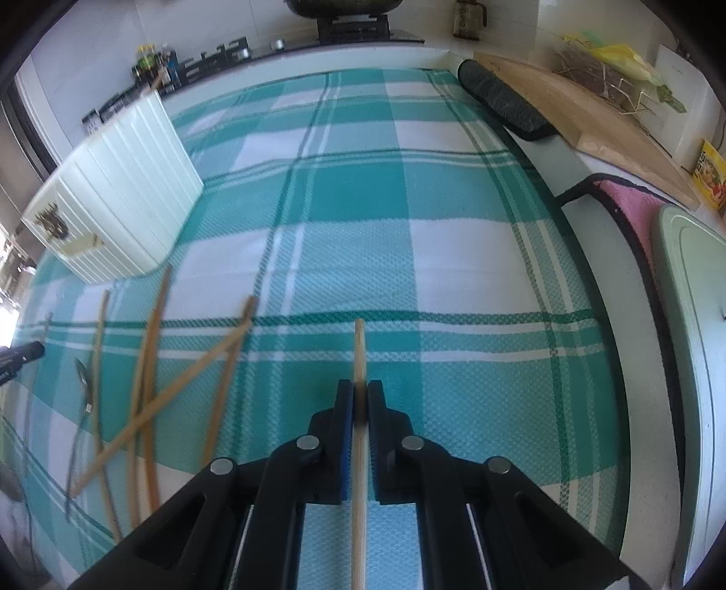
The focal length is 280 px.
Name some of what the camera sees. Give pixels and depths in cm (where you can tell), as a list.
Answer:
- loose chopsticks (149,376): 14.4 cm
- pale green lid (694,318)
- wooden board (590,118)
- dark oven mitt (504,104): 19.5 cm

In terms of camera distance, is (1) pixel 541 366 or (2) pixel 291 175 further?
(2) pixel 291 175

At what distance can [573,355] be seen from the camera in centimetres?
12.5

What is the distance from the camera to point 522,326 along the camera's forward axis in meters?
0.14

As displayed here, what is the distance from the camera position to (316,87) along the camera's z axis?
347 millimetres

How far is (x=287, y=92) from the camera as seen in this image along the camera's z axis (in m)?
0.35

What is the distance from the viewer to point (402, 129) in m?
0.25

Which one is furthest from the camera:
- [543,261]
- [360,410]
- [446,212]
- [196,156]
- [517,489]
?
[196,156]

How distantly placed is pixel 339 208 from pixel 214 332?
0.399 ft

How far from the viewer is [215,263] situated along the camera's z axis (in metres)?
0.18

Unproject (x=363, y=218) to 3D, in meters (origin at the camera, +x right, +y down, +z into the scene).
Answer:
(0.004, -0.066, 0.187)

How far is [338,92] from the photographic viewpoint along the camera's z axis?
0.32 m

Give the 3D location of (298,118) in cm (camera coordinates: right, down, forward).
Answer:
(-7.6, -24.8, 28.6)

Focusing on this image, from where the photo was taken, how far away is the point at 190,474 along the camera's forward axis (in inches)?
4.65

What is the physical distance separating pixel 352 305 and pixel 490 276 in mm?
86

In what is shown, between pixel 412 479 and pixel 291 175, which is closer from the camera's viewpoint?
pixel 412 479

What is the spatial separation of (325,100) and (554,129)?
0.31 meters

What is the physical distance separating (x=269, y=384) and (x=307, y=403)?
24mm
